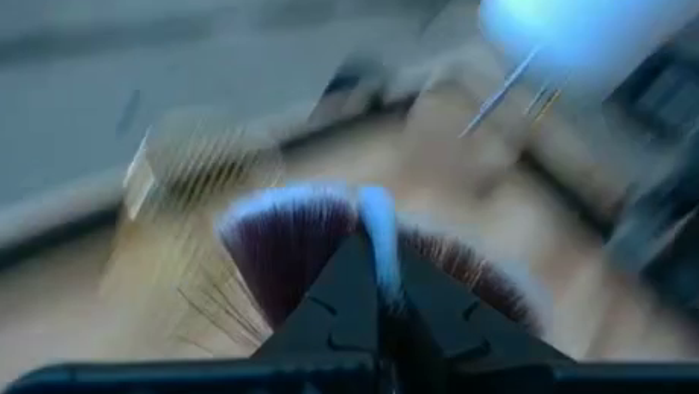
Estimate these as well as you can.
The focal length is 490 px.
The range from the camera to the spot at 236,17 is 2091 millimetres.
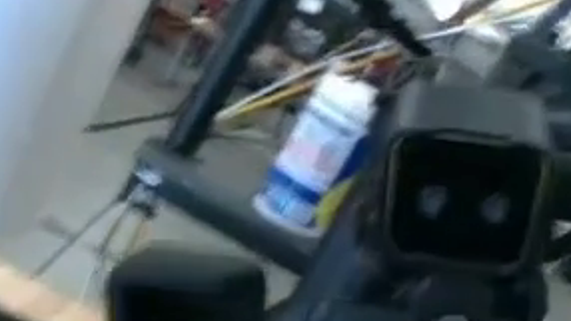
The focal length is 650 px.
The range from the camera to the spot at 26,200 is 476 millimetres.
